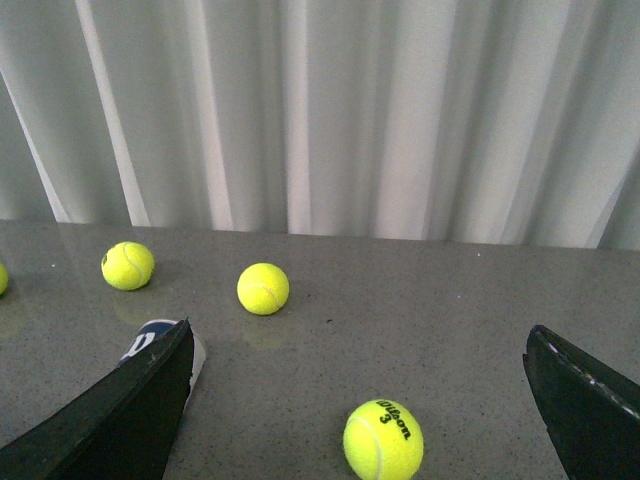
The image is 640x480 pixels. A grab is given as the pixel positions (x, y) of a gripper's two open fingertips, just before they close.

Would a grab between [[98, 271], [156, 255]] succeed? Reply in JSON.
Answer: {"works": true}

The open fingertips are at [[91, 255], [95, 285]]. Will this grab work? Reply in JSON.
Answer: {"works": false, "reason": "misses"}

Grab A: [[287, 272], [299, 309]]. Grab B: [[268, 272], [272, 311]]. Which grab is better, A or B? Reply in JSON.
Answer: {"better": "B", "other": "slips"}

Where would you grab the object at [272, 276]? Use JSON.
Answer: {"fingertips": [[234, 288], [291, 292]]}

